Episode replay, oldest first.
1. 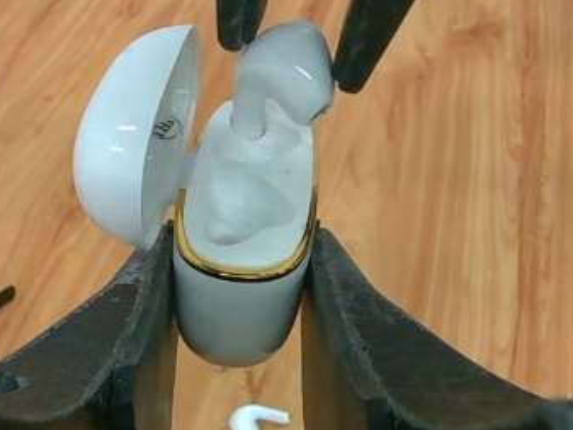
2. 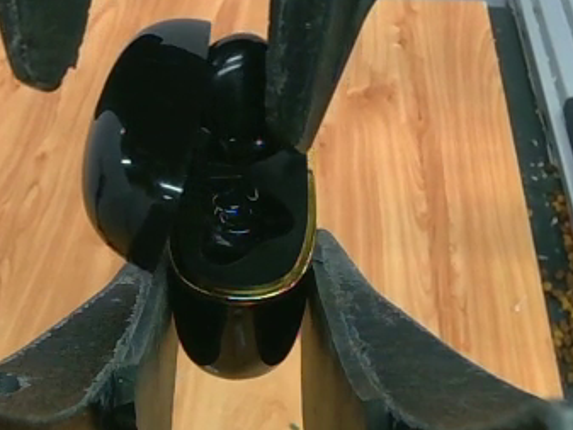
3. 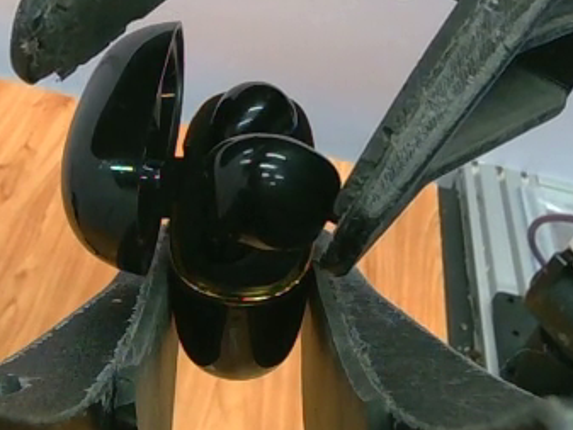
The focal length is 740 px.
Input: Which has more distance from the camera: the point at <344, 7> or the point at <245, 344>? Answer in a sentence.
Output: I'd go with the point at <344, 7>.
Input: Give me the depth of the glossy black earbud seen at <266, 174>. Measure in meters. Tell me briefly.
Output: Maybe 0.110 m.
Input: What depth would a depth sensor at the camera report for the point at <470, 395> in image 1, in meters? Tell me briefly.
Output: 0.074 m, roughly.
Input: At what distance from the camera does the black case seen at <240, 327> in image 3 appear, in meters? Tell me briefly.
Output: Close to 0.113 m.
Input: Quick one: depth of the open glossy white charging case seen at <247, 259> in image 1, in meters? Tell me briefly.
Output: Estimated at 0.112 m.
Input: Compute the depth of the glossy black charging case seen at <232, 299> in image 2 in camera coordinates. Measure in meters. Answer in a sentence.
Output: It's 0.105 m away.
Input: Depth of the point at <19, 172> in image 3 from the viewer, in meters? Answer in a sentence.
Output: Its depth is about 0.701 m.
